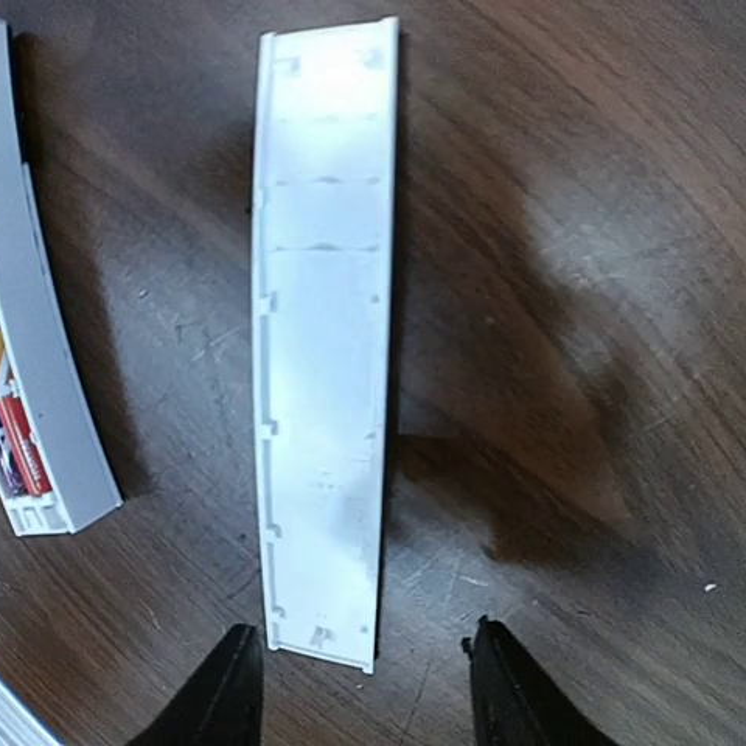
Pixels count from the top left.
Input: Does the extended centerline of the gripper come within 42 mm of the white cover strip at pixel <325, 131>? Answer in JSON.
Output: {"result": false}
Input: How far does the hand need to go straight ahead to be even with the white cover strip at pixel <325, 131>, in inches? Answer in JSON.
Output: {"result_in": 1.9}
